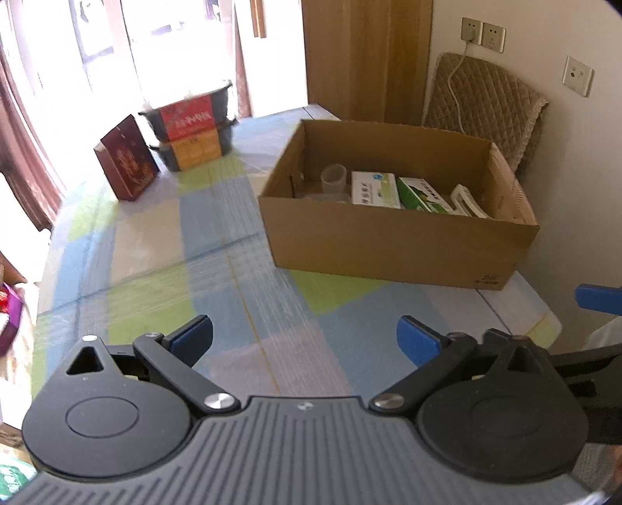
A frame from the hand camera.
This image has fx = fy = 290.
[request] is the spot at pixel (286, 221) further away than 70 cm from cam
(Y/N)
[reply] N
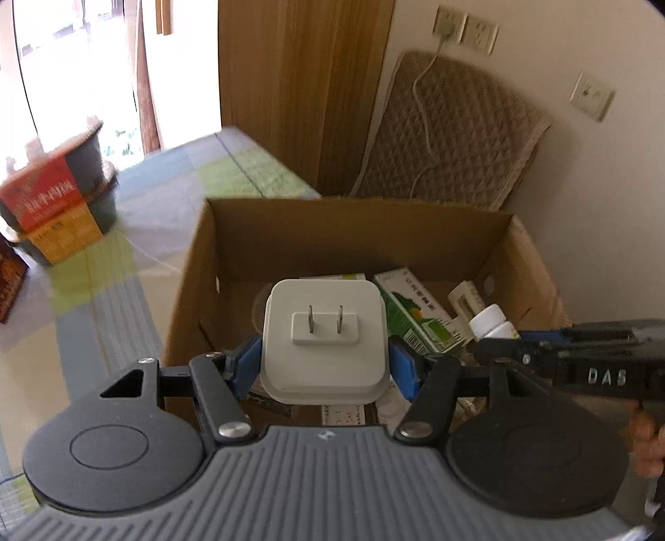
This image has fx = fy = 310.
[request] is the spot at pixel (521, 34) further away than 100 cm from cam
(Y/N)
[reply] N
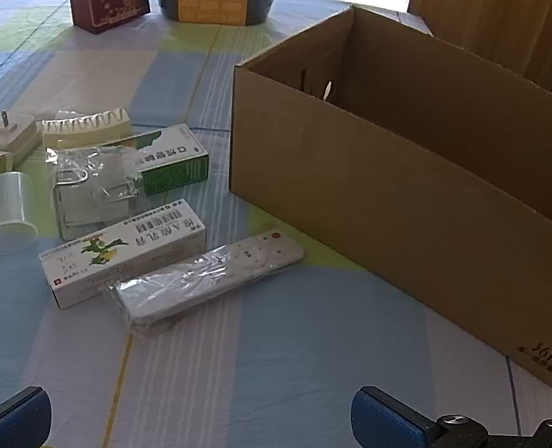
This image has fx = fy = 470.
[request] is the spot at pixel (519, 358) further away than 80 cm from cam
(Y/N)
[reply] N
